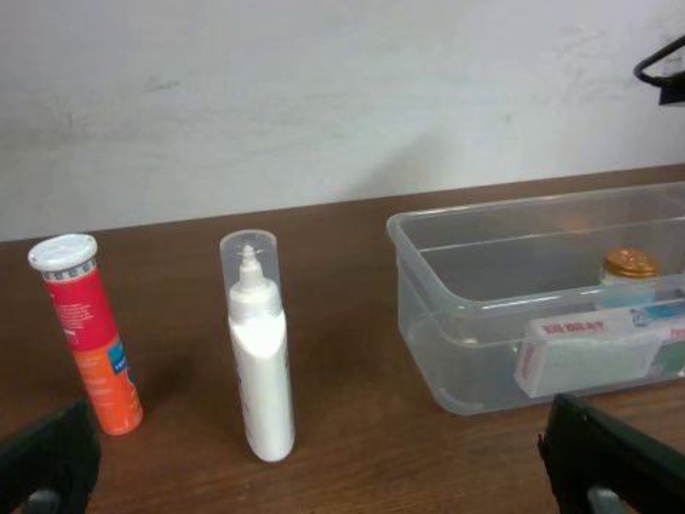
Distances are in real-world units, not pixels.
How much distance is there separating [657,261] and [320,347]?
286 mm

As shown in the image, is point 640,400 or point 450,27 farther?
point 450,27

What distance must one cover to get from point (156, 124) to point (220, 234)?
15.2cm

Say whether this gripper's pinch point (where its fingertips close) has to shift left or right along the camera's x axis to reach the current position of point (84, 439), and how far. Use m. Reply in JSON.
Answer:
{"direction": "left", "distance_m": 0.046}

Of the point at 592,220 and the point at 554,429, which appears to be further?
the point at 592,220

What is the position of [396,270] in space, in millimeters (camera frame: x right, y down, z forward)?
(56, 14, 489)

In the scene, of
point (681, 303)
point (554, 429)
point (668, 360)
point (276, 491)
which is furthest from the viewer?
point (668, 360)

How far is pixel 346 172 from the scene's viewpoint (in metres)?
0.637

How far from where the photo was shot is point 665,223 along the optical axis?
422mm

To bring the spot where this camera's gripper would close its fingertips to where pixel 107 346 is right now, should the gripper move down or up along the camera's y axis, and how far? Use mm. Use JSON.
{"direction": "down", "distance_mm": 21}

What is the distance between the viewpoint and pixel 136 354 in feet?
1.245

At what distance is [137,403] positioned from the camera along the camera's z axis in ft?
1.022

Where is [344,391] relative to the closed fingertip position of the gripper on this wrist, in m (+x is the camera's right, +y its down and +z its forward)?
(0.006, 0.065, 0.246)

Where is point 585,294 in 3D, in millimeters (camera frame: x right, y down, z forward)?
(141, 22, 274)

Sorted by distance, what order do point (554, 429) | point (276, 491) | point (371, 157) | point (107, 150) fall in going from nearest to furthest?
point (554, 429) → point (276, 491) → point (107, 150) → point (371, 157)

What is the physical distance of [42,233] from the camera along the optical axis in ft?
1.882

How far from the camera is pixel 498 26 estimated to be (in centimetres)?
59.5

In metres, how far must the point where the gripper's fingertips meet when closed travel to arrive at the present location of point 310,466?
0.214

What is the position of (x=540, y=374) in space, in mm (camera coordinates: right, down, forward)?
(128, 77, 305)

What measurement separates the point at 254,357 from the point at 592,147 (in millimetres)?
677

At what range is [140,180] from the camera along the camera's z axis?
1.882 ft

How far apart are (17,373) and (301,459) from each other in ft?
0.818

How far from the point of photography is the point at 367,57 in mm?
572

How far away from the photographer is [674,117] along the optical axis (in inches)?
28.74

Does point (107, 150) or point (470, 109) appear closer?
point (107, 150)

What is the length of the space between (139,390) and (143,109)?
34.6 centimetres

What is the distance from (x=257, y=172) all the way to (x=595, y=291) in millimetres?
441
